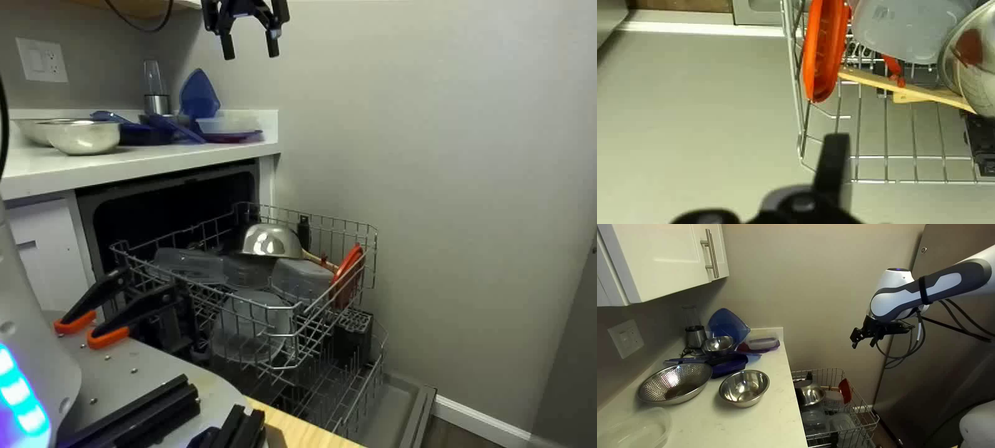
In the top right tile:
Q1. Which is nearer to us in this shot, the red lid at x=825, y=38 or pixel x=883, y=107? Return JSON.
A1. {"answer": "red lid at x=825, y=38"}

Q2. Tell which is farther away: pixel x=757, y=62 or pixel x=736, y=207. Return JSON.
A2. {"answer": "pixel x=757, y=62"}

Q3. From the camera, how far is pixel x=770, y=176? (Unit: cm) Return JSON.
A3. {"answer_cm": 89.9}

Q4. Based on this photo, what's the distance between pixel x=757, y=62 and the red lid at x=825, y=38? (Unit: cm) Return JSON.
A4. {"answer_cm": 52.9}

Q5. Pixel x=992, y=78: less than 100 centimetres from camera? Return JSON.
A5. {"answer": true}

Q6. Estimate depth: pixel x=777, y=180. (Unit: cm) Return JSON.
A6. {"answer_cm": 89.2}

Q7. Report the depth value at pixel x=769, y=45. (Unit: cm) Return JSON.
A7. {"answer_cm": 123.8}

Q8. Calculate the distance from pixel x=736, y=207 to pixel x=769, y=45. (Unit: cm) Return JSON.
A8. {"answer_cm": 48.8}

